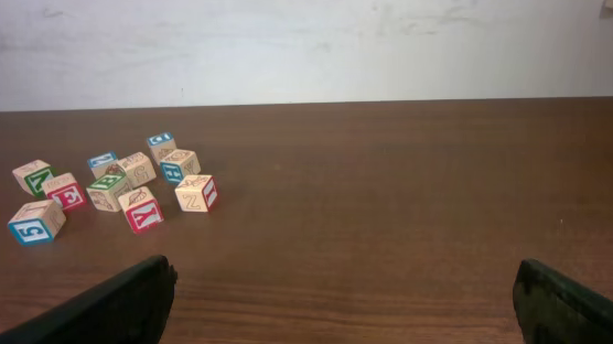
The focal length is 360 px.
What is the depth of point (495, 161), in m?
0.445
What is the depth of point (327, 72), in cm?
61.1
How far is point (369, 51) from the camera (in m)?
0.588
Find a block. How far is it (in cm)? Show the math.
Pixel: (38, 222)
Edge pixels: (22, 207), (53, 238)
Size in pixels = sqrt((53 - 22)^2 + (238 - 207)^2) = 44 px
Actual size: about 4.6 cm
Distance from the camera = focal length * actual size / size in pixels = 360 * 4.6 / 44 = 37.6 cm
